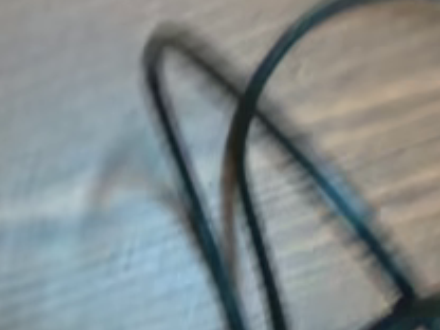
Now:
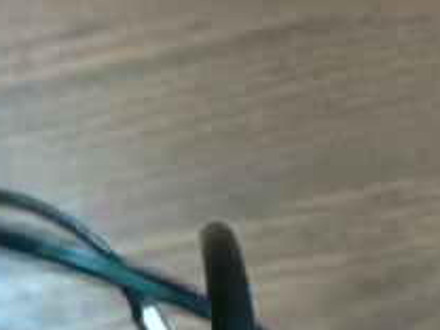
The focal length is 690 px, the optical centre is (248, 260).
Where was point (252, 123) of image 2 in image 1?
out of view
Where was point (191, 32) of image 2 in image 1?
out of view
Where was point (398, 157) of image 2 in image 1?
out of view
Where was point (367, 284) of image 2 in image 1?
out of view
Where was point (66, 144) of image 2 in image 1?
out of view
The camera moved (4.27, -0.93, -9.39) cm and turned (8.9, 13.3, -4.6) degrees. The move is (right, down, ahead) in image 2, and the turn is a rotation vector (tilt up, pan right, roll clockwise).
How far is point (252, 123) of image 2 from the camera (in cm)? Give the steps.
In image 1: out of view, so can't triangulate
Estimated depth ≈ 39.8 cm
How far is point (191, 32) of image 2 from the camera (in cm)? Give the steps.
In image 1: out of view, so can't triangulate
Estimated depth ≈ 39.7 cm
